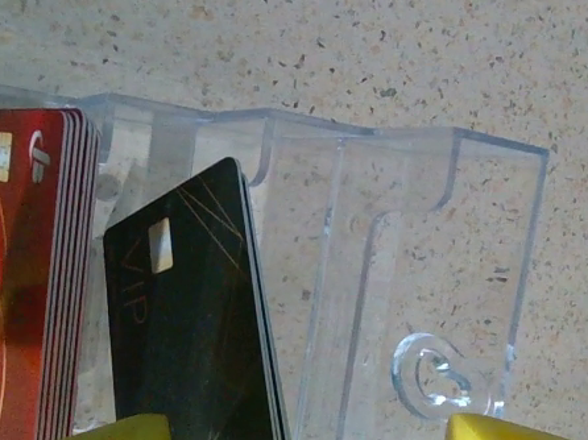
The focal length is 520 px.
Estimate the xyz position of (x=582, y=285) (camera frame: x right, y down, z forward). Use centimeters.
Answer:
(15.2, 3.5, 26.8)

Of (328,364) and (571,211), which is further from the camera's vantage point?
(571,211)

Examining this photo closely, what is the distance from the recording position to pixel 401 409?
217mm

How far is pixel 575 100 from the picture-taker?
249mm

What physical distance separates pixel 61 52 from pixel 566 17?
21.8 centimetres

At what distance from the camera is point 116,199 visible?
0.508 feet

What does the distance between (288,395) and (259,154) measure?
0.293ft

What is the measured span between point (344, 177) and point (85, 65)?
0.307ft

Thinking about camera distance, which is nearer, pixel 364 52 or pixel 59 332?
pixel 59 332

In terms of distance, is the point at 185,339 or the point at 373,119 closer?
the point at 185,339

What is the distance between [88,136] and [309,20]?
10.2 centimetres

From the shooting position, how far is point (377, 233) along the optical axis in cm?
20.2

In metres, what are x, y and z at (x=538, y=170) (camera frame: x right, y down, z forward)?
(0.115, -0.023, 0.242)

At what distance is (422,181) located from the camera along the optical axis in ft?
0.688

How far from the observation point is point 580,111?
9.93 inches

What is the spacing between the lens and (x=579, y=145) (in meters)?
0.255

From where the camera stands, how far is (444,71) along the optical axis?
0.687 ft
